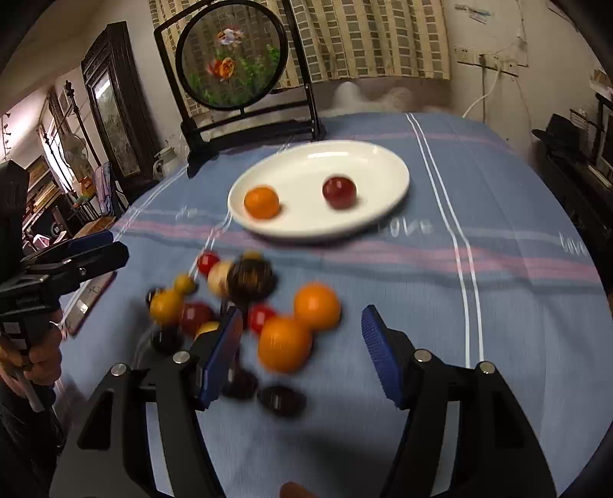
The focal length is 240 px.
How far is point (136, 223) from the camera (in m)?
0.423
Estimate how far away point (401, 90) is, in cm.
82.8
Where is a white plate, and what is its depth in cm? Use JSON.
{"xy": [297, 173], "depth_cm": 38.6}
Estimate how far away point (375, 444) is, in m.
0.111
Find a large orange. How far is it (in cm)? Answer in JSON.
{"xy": [284, 348], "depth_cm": 14.6}
